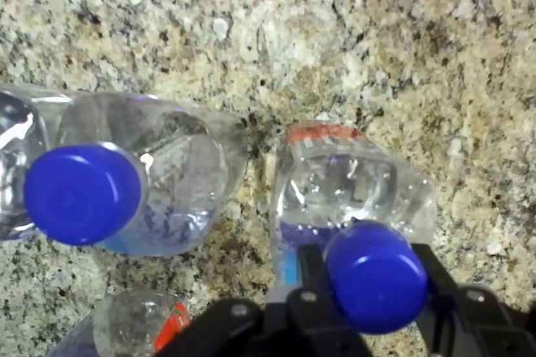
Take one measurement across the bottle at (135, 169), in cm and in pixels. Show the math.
True span ≈ 6.1 cm
Opposite edges: (123, 252), (147, 96)
Span in the image = sqrt((147 - 123)^2 + (252 - 96)^2) = 158 px
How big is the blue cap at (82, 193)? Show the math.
True span ≈ 2.9 cm
Opposite edges: (81, 145), (85, 244)
Span in the image = sqrt((85 - 81)^2 + (244 - 145)^2) = 99 px
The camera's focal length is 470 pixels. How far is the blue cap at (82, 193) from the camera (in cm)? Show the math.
Distance from the camera = focal length * true span / span in the image = 470 * 2.9 / 99 = 13.8 cm
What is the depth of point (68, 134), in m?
0.177
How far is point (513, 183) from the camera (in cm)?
31.0
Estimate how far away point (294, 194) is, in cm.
18.5
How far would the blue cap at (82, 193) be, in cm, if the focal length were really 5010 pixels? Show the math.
Distance from the camera = focal length * true span / span in the image = 5010 * 2.9 / 99 = 146.8 cm
